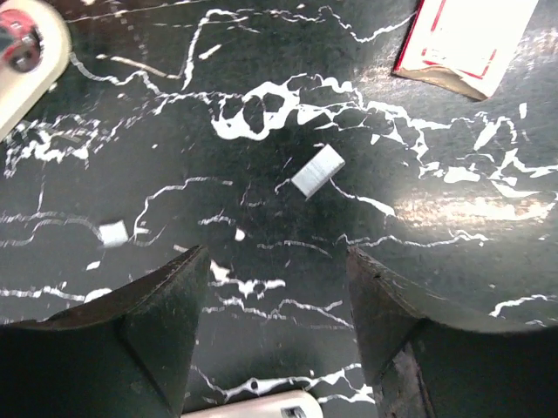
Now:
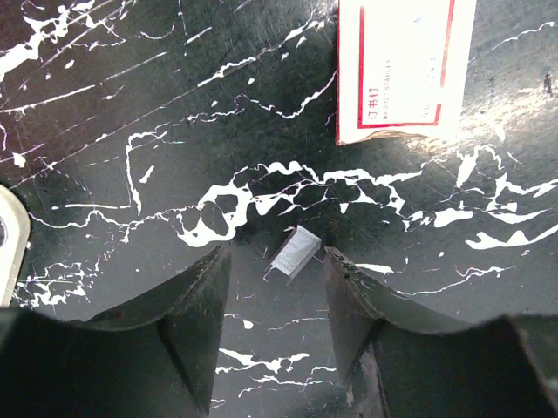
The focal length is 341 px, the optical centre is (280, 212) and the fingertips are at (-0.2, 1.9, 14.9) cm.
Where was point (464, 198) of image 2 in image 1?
[476, 161]
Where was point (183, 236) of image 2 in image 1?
[216, 123]
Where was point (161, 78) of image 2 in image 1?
out of view
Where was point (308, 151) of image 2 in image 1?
[364, 76]
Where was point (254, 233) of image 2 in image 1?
[285, 140]
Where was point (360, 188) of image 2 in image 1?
[395, 125]
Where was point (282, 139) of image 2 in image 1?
[346, 58]
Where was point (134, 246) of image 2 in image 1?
[163, 120]
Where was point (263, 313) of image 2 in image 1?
[260, 226]
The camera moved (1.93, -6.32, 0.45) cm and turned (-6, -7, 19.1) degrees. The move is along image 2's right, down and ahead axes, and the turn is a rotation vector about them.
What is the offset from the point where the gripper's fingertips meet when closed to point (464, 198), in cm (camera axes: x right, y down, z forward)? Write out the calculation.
In image 1: (476, 161)
Lens distortion: small
Corrected for the turn = (476, 161) rotated by (6, 7, -19.1) degrees = (505, 42)
Parallax in y = 42 - 198 = -156 px
Pixels from centre = 42 - 212 = -170 px
Depth = (focal length * move down - pixels from centre * move ahead) / parallax = (341 * (-6.32) - (-170) * 0.45) / (-156) = (-2155.12 - (-76.5)) / (-156) = -2078.62 / (-156) = 13.3 cm
Right of the camera = (x - centre x) * depth / focal length = (464 - 280) * 13.3 / 341 = 7.2 cm
Down from the camera = (y - centre y) * depth / focal length = (198 - 212) * 13.3 / 341 = -0.5 cm
From the fingertips = (right, down, depth) - fingertips = (7.2, -0.5, 13.3) - (-0.2, 1.9, 14.9) = (7.4, -2.4, -1.6) cm
Would the fingertips close on that exact spot? no
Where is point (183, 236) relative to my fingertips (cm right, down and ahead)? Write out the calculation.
In image 1: (216, 123)
Lens distortion: small
Corrected for the turn = (216, 123) rotated by (6, 7, -19.1) degrees = (225, 106)
Parallax in y = 106 - 236 = -130 px
Pixels from centre = 106 - 212 = -106 px
Depth = (focal length * move down - pixels from centre * move ahead) / parallax = (341 * (-6.32) - (-106) * 0.45) / (-130) = (-2155.12 - (-47.7)) / (-130) = -2107.42 / (-130) = 16.2 cm
Right of the camera = (x - centre x) * depth / focal length = (183 - 280) * 16.2 / 341 = -4.6 cm
Down from the camera = (y - centre y) * depth / focal length = (236 - 212) * 16.2 / 341 = 1.1 cm
From the fingertips = (right, down, depth) - fingertips = (-4.6, 1.1, 16.2) - (-0.2, 1.9, 14.9) = (-4.4, -0.8, 1.3) cm
Would the fingertips close on that exact spot? maybe
